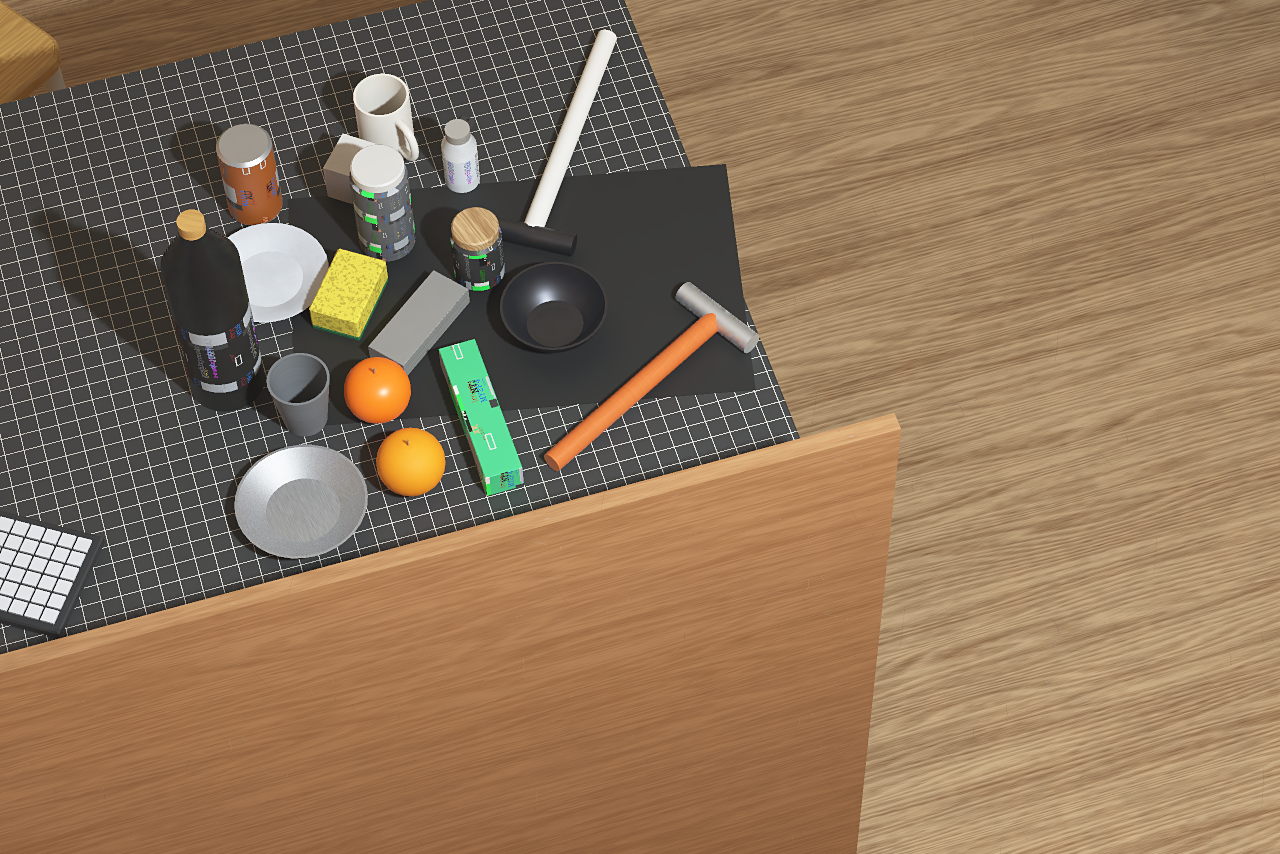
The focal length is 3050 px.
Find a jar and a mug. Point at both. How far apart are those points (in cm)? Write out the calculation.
Jar: pixel (477, 249), depth ~ 354.7 cm
Mug: pixel (385, 114), depth ~ 374.7 cm
Difference in the image plane ~ 21.7 cm
Depth difference = 374.7 - 354.7 = 20.0 cm
Straight-line distance = sqrt(difference in the image plane**2 + depth difference**2) = sqrt(21.7**2 + 20.0**2) = 29.5 cm
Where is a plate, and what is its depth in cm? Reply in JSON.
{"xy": [279, 269], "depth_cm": 363.6}
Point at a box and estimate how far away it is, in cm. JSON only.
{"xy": [481, 417], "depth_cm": 347.5}
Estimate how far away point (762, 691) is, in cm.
343.8
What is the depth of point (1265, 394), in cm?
455.4
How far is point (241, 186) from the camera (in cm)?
360.8
